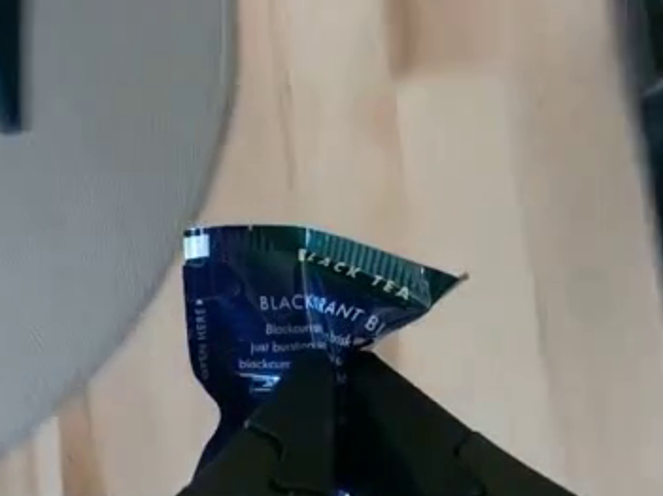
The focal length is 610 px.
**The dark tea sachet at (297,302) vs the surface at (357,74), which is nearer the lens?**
The dark tea sachet at (297,302)

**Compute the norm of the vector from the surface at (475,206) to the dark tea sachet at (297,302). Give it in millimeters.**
136 millimeters

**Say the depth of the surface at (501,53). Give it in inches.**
9.0 inches

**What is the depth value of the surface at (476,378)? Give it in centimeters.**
21.2 centimeters

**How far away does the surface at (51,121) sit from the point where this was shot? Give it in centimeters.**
20.4 centimeters

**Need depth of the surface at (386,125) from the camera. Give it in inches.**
8.7 inches

